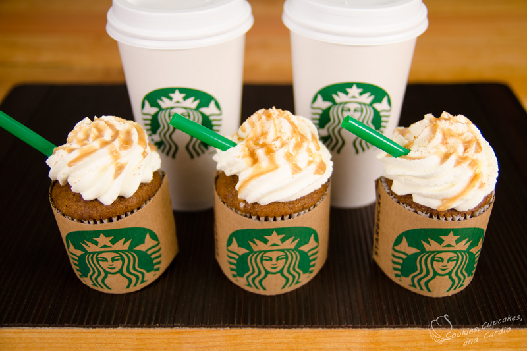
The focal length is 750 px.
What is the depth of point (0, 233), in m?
0.507
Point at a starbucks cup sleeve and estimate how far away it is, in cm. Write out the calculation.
Position in the image: (122, 245)
Endpoints: (70, 261), (174, 230)
Size in the image = √((174 - 70)² + (261 - 230)²) = 109 px
Physical size ≈ 6.6 cm
Depth = focal length × physical size / size in the image = 750 × 6.6 / 109 = 45.4 cm
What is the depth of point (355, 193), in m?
0.534
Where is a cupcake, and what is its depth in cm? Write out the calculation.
Position in the image: (273, 203)
Endpoints: (267, 294), (278, 110)
Size in the image = √((278 - 267)² + (294 - 110)²) = 184 px
Physical size ≈ 11.0 cm
Depth = focal length × physical size / size in the image = 750 × 11.0 / 184 = 44.8 cm
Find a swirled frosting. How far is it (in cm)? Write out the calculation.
Position in the image: (275, 157)
Endpoints: (213, 159), (331, 156)
Size in the image = √((331 - 213)² + (159 - 156)²) = 118 px
Physical size ≈ 6.9 cm
Depth = focal length × physical size / size in the image = 750 × 6.9 / 118 = 43.9 cm
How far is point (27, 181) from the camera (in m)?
0.557
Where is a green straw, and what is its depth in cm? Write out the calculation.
Position in the image: (373, 137)
Endpoints: (342, 120), (406, 155)
Size in the image = √((406 - 342)² + (155 - 120)²) = 73 px
Physical size ≈ 4.2 cm
Depth = focal length × physical size / size in the image = 750 × 4.2 / 73 = 43.2 cm
